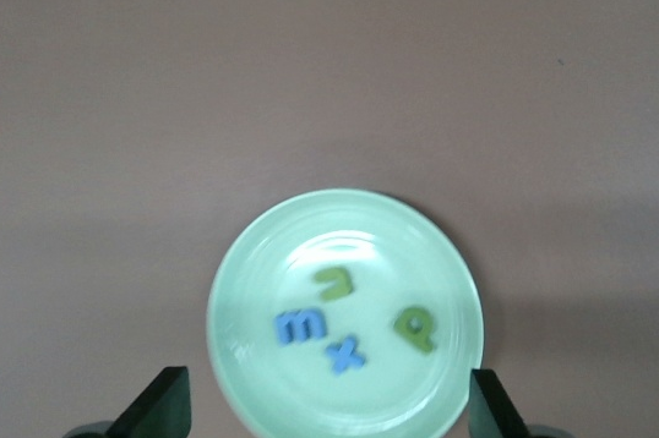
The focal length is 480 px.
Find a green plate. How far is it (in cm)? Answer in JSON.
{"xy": [346, 319], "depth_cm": 35.7}
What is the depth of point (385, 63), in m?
0.36
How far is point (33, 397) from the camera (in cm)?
41.4
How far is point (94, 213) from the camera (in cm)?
40.4
